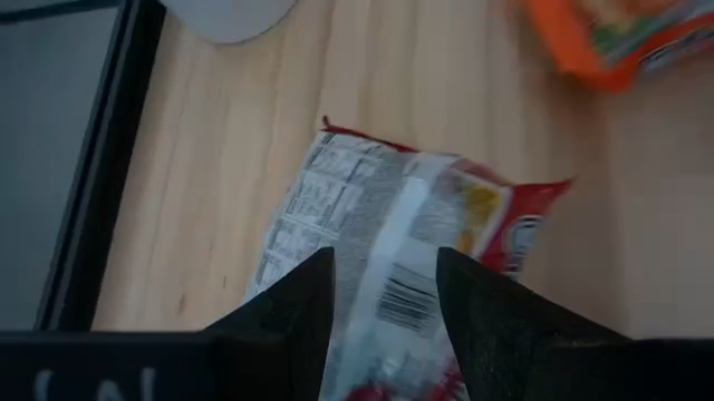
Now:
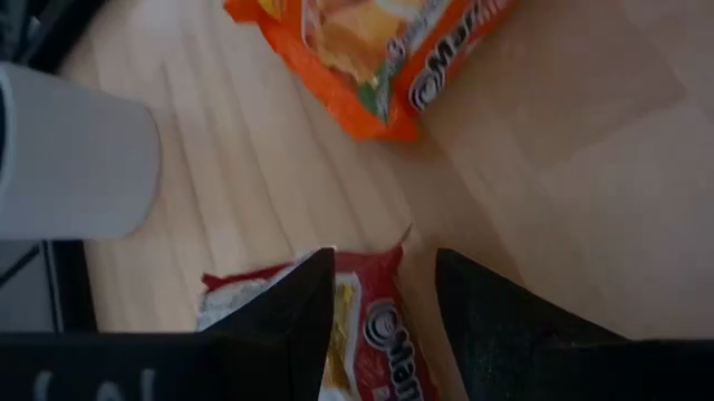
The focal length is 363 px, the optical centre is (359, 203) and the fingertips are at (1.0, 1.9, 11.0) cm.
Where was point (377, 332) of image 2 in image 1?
[516, 239]
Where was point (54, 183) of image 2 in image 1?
out of view
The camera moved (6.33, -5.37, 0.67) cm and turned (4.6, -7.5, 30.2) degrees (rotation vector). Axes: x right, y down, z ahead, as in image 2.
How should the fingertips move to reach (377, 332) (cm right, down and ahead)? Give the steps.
In image 1: (516, 239)
Lens distortion: small
Corrected for the turn = (516, 239) rotated by (-4.6, 7.5, -30.2) degrees = (579, 168)
Parallax in x = 579 − 377 = 202 px
Pixels from centre = 579 − 359 = 220 px
Depth = (focal length × move right − pixels from centre × move ahead) / parallax = (363 × 6.33 − 220 × 0.67) / 202 = (2297.79 − 147.4) / 202 = 2150.39 / 202 = 10.6 cm
Right of the camera = (x − centre x) × depth / focal length = (377 − 359) × 10.6 / 363 = 0.5 cm
Down from the camera = (y − centre y) × depth / focal length = (332 − 203) × 10.6 / 363 = 3.8 cm
Offset = (right, down, depth) − fingertips = (0.5, 3.8, 10.6) − (1.0, 1.9, 11.0) = (-0.5, 1.9, -0.4) cm
If I closed now, would that point be between the fingertips? maybe
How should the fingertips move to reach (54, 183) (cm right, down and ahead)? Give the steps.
In image 1: out of view, so can't triangulate
Estimated depth ≈ 19.2 cm
Right of the camera ≈ -16.4 cm
Down from the camera ≈ -1.1 cm
Offset = (right, down, depth) − fingertips = (-16.4, -1.1, 19.2) − (1.0, 1.9, 11.0) = (-17.4, -3.0, 8.2) cm
If I closed now, would that point be between the fingertips? no
